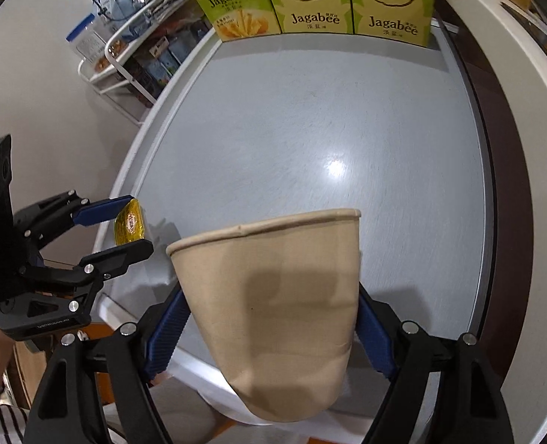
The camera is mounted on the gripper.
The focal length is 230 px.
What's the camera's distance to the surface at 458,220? Around 13.8 cm.
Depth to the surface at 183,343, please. 17.3 cm, roughly.
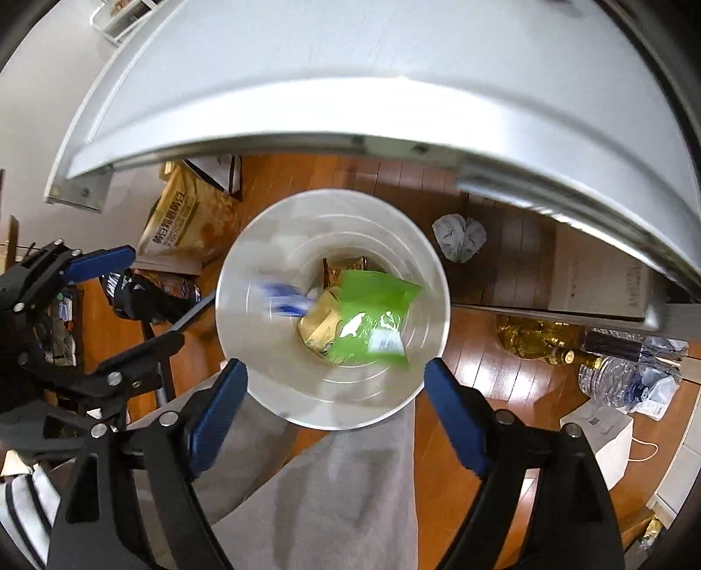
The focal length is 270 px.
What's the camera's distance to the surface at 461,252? Around 68.4 cm.
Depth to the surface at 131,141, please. 7.3 cm, roughly.
